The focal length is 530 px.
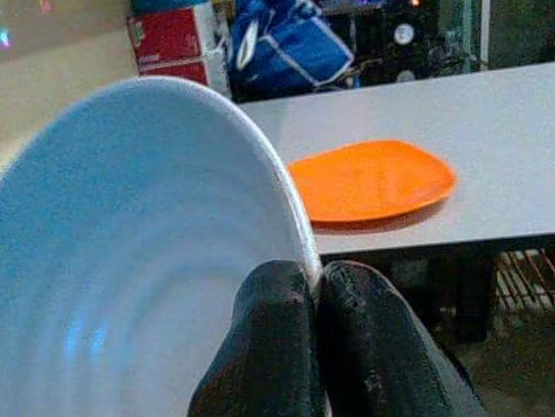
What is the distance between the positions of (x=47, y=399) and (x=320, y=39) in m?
1.174

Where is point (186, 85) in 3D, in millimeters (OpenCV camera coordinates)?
(-22, -29, 128)

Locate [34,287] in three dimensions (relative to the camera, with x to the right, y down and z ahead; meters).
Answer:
(-0.080, 0.026, 0.172)

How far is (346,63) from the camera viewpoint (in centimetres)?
124.6

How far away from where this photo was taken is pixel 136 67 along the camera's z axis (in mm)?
1198

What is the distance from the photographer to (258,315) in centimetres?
7.2

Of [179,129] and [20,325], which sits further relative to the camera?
[20,325]

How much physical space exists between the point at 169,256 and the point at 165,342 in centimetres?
2.8

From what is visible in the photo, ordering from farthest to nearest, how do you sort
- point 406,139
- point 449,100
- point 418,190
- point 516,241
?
point 449,100
point 406,139
point 418,190
point 516,241

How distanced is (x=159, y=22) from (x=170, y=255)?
1.097 m

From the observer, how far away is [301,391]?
0.201 ft

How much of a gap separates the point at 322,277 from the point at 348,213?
452 millimetres

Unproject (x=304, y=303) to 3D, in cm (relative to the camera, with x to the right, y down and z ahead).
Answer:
(0.4, 1.4, 7.8)

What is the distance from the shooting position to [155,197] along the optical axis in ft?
0.533

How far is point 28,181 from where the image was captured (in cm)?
16.3

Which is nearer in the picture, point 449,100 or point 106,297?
point 106,297

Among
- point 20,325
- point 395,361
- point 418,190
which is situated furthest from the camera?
point 418,190

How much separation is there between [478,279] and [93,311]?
125.4cm

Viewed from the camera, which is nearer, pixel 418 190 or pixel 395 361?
pixel 395 361

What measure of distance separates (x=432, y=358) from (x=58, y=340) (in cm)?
14.2

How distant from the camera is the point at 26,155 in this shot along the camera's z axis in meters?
0.160

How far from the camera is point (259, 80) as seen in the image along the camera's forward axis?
1240mm

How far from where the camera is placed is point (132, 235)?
0.169 meters
